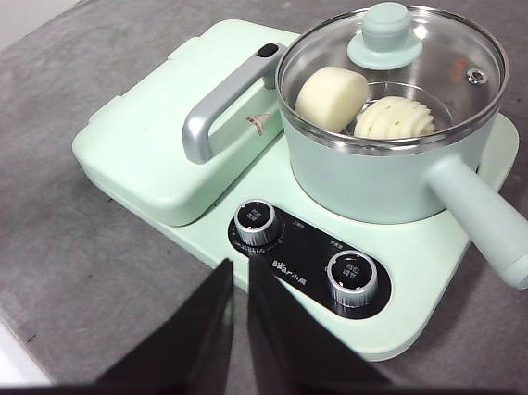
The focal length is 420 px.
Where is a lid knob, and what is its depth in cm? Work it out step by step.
Location: (386, 43)
Endpoints: (368, 10), (393, 68)
Size in the image = sqrt((393 - 368)^2 + (68 - 10)^2) = 63 px
Actual size ≈ 4.2 cm
Depth = focal length * actual size / size in the image = 420 * 4.2 / 63 = 28.0 cm
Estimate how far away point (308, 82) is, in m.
0.338
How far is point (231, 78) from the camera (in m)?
0.365
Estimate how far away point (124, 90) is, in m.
0.613
